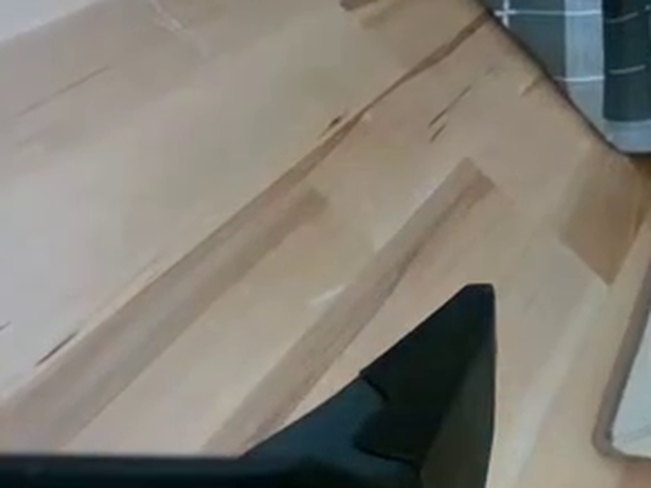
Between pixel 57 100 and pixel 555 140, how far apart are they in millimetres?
217

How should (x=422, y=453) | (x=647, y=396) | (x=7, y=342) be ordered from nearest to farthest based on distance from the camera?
(x=422, y=453) → (x=7, y=342) → (x=647, y=396)

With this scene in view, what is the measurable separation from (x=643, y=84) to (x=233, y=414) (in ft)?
0.895

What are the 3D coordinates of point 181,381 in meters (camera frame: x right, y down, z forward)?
(-0.039, 0.038, 0.223)

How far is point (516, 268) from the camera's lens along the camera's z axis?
0.965 feet

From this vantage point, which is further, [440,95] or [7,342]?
[440,95]

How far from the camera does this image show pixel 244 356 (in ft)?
0.766

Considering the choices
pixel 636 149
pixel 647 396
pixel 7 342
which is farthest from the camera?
pixel 636 149

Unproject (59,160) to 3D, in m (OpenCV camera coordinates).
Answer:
(-0.077, -0.026, 0.239)

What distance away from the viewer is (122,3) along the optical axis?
0.275 m

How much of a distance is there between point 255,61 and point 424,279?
106 mm

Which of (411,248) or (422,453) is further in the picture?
(411,248)

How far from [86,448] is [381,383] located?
0.501ft

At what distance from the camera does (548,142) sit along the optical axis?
34.0 cm

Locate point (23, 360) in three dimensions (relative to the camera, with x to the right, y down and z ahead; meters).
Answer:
(-0.075, 0.029, 0.210)

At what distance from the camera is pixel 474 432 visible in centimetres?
8.3

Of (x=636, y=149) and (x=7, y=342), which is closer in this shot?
(x=7, y=342)

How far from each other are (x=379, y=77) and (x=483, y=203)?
2.76 inches

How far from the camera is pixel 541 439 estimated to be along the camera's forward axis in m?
0.261

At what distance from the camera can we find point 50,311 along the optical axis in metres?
0.219

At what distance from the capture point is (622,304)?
0.312 m

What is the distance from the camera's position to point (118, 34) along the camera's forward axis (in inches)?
10.54

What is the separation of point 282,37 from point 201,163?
2.89 inches
